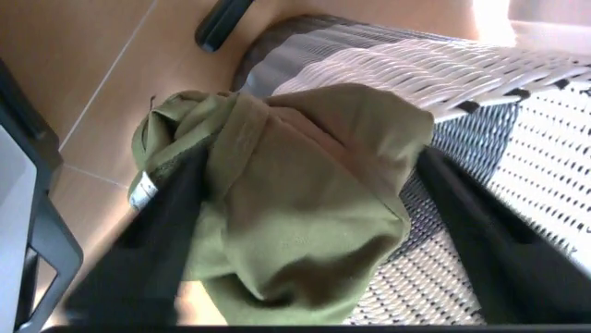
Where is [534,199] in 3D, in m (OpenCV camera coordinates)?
(0.368, 0.047, 0.455)

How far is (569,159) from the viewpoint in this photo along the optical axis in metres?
0.417

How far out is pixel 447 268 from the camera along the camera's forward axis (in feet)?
1.491

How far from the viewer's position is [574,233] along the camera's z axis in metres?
0.423

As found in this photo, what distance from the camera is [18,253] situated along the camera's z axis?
0.951ft

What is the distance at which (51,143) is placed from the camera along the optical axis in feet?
1.030

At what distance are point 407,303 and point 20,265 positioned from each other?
0.478 meters

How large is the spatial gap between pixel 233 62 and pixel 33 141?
33.0cm

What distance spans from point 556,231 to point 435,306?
21.4 cm

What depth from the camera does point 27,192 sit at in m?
0.272

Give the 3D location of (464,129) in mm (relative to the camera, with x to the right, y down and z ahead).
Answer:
(292, -66, 511)

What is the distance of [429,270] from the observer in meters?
0.462

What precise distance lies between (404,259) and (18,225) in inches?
19.50

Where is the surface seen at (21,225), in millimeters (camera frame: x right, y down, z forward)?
(-258, 54, 280)

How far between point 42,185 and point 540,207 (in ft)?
2.094

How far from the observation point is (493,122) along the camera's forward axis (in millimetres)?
477

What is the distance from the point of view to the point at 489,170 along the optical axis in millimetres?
502
